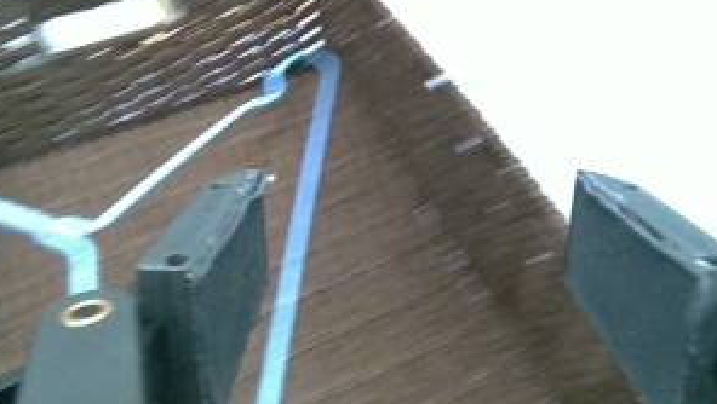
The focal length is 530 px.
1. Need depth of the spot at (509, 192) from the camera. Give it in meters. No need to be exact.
Estimated at 0.21 meters.
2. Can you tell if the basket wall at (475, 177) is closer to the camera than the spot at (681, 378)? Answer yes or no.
No
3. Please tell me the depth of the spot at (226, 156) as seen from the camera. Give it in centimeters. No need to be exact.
Around 35 centimeters.
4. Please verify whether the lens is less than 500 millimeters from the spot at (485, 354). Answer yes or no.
Yes
